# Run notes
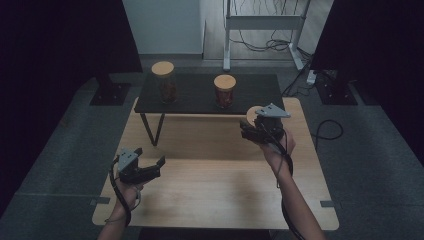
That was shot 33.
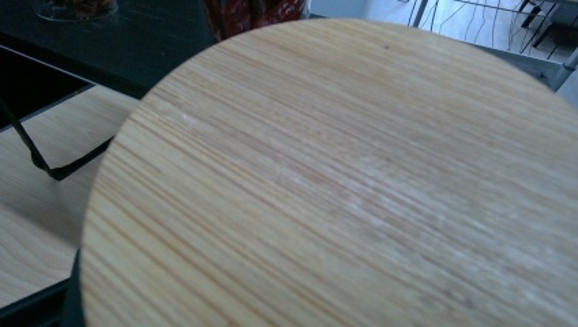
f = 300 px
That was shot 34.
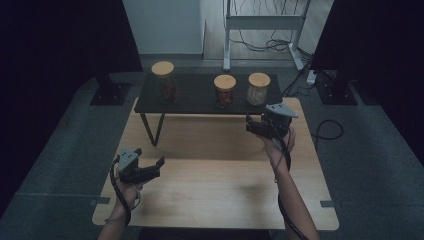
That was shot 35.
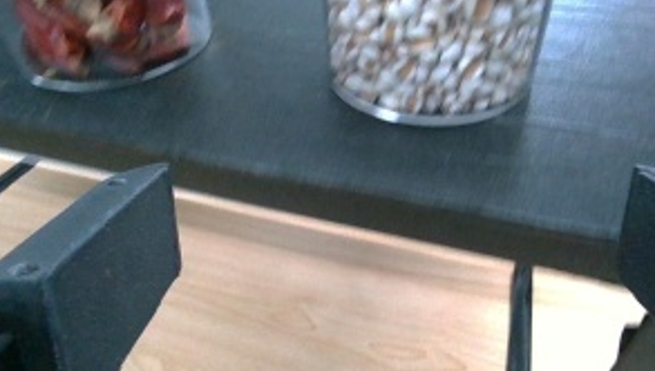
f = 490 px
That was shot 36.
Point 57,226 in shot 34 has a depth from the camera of 348 mm.
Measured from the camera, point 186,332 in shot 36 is 324 mm away.
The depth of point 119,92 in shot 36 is 180 mm.
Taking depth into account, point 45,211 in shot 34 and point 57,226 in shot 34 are 32 mm apart.
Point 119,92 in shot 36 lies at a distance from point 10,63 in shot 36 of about 58 mm.
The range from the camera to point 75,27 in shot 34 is 235 mm.
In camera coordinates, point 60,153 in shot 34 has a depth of 436 mm.
